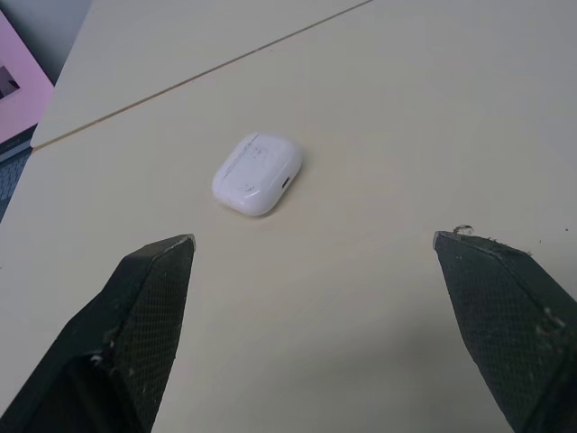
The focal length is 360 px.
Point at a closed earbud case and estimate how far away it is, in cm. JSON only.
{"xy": [256, 174], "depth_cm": 19.1}
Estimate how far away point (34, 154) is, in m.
0.34
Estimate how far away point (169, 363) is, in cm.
7.7
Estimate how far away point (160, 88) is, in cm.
32.3
